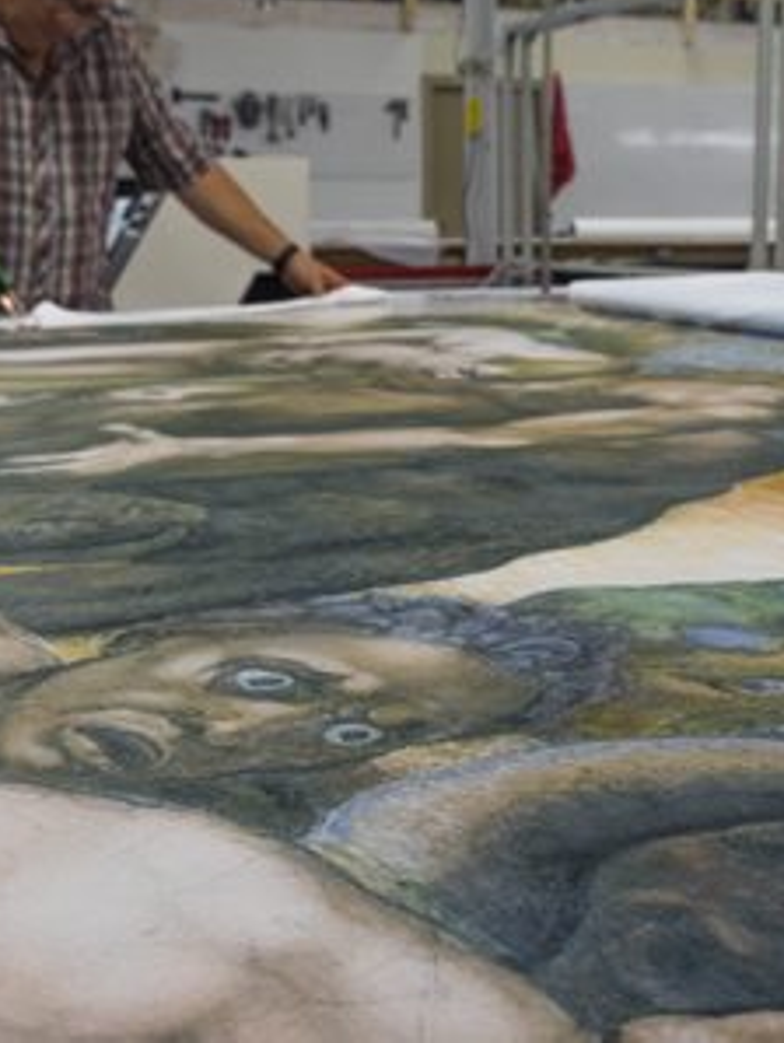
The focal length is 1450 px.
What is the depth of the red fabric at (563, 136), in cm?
380.1
